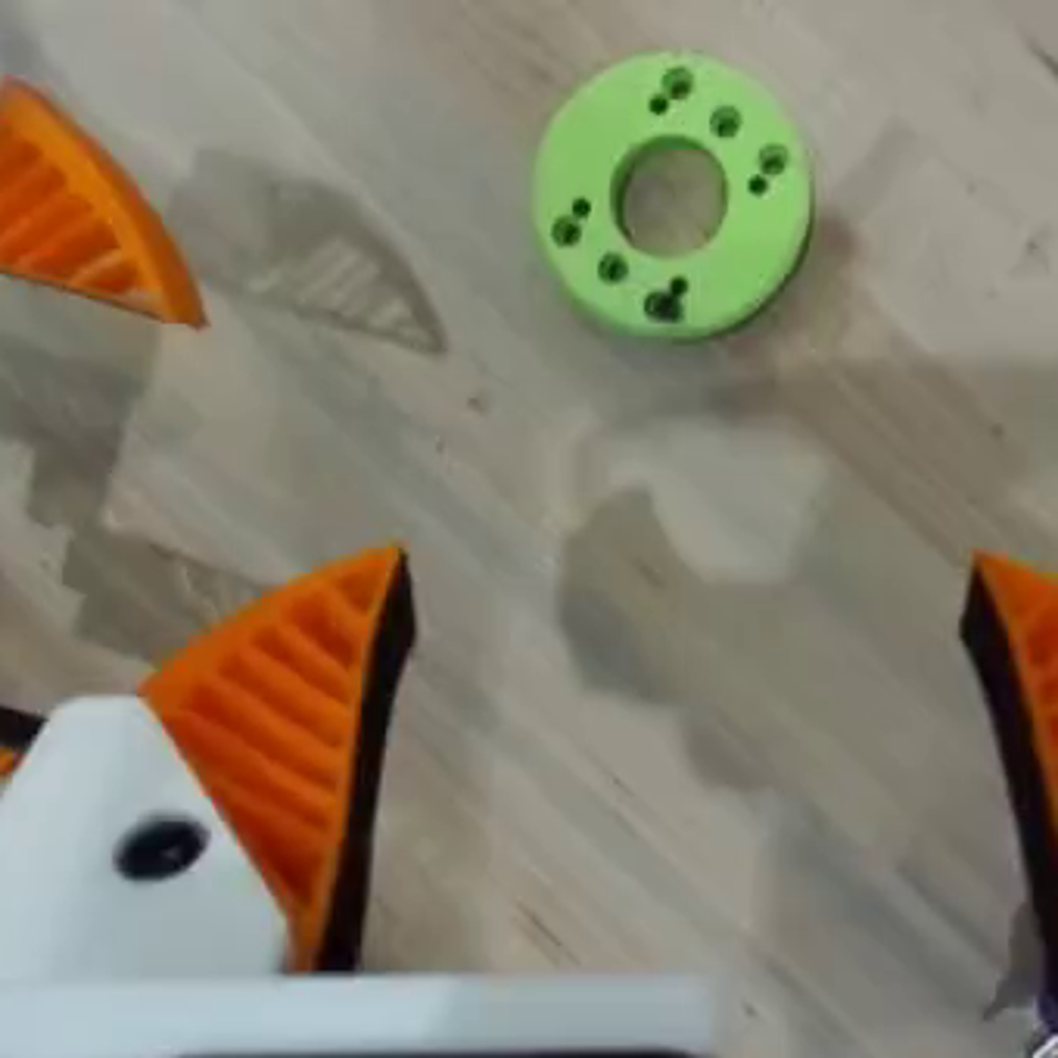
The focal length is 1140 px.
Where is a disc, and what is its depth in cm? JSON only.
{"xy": [673, 191], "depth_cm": 37.7}
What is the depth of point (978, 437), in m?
0.38
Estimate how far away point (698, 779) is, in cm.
41.0
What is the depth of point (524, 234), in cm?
38.6
